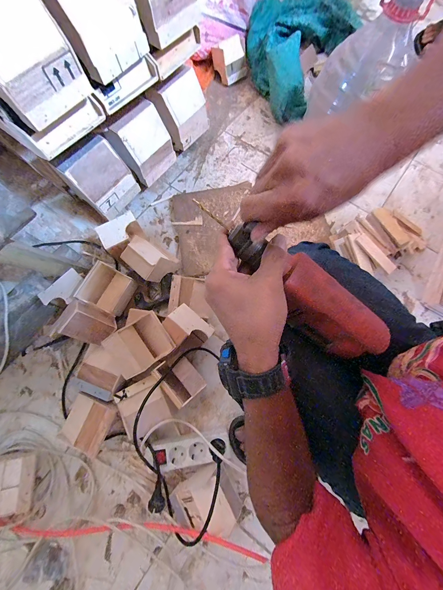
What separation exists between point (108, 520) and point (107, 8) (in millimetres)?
990

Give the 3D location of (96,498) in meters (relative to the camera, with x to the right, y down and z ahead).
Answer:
(-0.274, 0.449, 0.519)

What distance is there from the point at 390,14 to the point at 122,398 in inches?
39.56

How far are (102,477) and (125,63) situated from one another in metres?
0.894

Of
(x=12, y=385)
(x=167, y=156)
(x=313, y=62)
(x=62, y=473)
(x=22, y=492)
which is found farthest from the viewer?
(x=313, y=62)

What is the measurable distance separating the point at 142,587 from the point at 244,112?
53.64 inches

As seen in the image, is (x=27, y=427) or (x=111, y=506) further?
(x=27, y=427)

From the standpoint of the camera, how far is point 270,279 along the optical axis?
210 millimetres

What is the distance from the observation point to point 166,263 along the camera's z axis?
23.66 inches

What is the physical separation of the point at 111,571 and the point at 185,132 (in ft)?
3.645

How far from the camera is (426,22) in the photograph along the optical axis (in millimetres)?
1016

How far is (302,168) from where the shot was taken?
0.552ft

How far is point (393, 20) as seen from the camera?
503 mm

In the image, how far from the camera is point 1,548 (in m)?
0.492

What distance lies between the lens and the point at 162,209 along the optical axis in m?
0.747

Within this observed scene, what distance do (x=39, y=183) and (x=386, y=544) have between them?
1077 millimetres

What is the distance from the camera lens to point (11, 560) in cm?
50.3

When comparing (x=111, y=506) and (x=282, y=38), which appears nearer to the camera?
(x=111, y=506)

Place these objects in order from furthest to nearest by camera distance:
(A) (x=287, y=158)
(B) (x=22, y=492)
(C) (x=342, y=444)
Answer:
1. (B) (x=22, y=492)
2. (C) (x=342, y=444)
3. (A) (x=287, y=158)

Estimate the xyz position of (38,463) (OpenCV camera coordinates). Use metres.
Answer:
(-0.403, 0.370, 0.519)

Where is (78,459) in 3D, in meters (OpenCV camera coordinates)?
(-0.333, 0.385, 0.550)

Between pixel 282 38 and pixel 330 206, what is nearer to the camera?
pixel 330 206

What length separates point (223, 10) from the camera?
2.679ft
